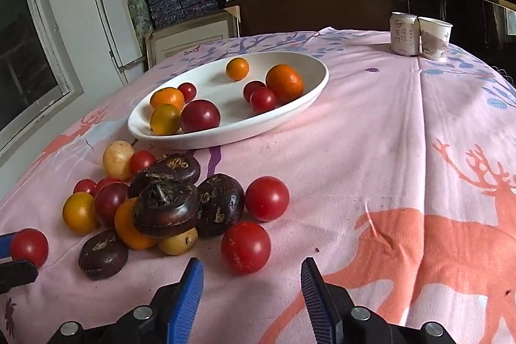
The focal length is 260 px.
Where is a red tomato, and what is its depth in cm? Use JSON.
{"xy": [245, 243], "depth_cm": 13.8}
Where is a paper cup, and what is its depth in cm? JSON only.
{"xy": [403, 25], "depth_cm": 35.6}
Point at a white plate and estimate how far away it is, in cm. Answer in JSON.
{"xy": [241, 124], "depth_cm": 20.9}
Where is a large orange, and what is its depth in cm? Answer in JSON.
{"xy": [282, 78], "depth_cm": 25.4}
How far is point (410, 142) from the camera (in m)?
0.20
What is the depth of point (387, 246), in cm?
13.8
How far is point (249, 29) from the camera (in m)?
1.17
